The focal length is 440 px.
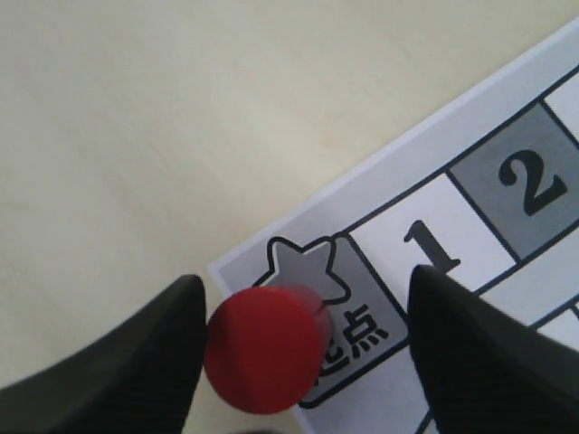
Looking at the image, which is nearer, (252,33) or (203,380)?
(203,380)

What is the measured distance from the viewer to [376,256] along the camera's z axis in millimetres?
178

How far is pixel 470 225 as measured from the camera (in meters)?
0.175

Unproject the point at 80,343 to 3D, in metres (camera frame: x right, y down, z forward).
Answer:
(-0.087, 0.060, 0.188)

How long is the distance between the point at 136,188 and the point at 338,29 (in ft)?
0.372

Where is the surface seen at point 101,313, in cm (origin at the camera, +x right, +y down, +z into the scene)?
(-7.9, 4.8, 18.9)

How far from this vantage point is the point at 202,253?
0.188 m

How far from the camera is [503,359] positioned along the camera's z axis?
0.234 ft

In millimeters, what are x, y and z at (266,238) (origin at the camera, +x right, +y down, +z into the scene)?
(-9, 16, 185)

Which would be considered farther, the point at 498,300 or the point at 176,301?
the point at 498,300

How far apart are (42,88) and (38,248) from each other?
7.5 cm

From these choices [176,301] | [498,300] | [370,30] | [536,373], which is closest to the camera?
[536,373]

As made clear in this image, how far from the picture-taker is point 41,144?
20.6cm

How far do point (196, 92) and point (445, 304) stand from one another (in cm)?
14.8

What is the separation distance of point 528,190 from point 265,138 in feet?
0.352

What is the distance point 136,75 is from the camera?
0.206 meters

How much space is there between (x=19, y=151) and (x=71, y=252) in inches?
2.18

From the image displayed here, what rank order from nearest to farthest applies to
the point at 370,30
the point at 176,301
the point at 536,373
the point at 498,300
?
the point at 536,373
the point at 176,301
the point at 498,300
the point at 370,30

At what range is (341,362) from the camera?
172 millimetres

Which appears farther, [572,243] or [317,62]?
[317,62]

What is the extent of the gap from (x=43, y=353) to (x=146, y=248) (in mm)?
61

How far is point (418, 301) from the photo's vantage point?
4.36 inches

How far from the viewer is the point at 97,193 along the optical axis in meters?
0.199
